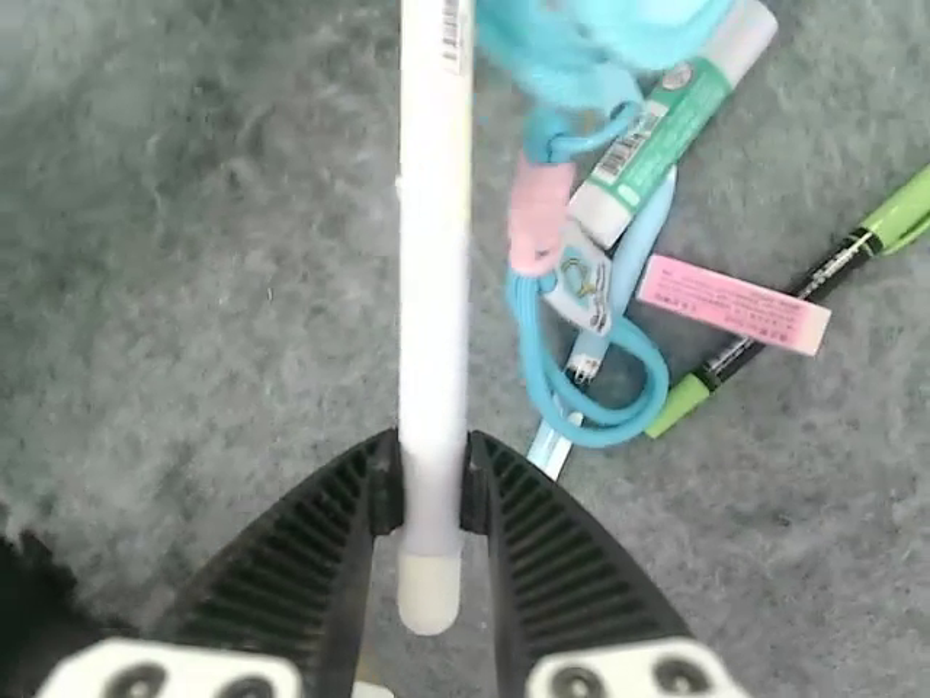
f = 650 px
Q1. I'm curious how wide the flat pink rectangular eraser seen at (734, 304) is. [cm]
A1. about 1.7 centimeters

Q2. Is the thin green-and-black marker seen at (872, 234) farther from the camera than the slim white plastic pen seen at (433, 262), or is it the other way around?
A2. the thin green-and-black marker

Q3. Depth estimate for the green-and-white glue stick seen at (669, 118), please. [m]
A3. about 0.201 meters

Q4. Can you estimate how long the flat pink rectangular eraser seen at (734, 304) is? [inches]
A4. about 2.3 inches

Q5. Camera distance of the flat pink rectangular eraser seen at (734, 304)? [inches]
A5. about 8.4 inches

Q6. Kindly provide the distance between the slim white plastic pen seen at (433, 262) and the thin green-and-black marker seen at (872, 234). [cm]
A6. about 17.6 centimeters

